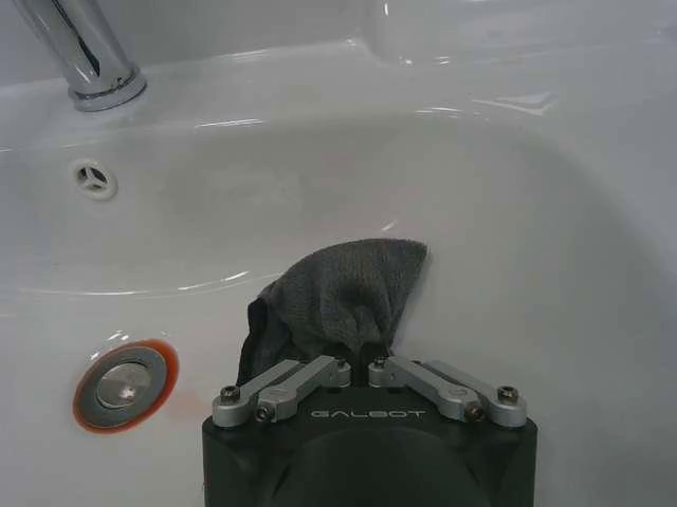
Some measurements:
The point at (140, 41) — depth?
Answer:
29.6 cm or so.
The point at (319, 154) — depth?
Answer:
24.6 cm or so.
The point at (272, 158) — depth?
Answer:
25.1 cm or so.
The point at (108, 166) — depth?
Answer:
26.3 cm or so.
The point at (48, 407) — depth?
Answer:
27.5 cm or so.
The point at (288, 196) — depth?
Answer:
26.7 cm or so.
